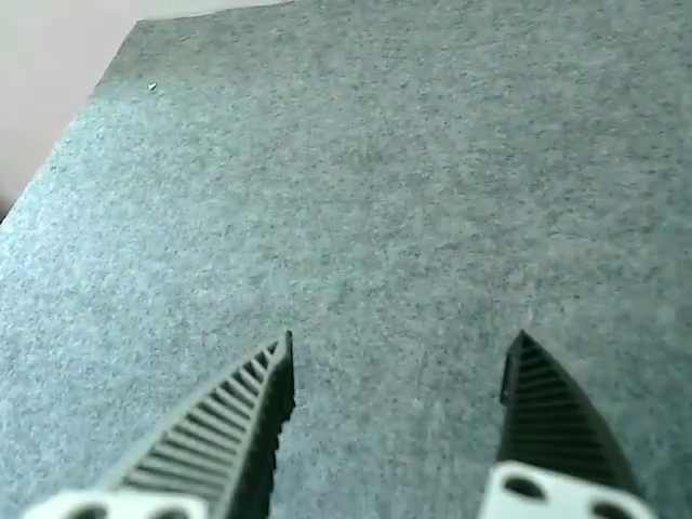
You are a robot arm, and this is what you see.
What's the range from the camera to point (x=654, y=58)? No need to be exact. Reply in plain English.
Measured from the camera, point (x=654, y=58) is 29 centimetres away.
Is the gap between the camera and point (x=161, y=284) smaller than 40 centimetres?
Yes.
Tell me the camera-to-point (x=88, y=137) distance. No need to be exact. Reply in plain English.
Measured from the camera, point (x=88, y=137) is 46 centimetres away.
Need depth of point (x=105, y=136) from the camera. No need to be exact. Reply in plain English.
Point (x=105, y=136) appears at a camera distance of 45 centimetres.
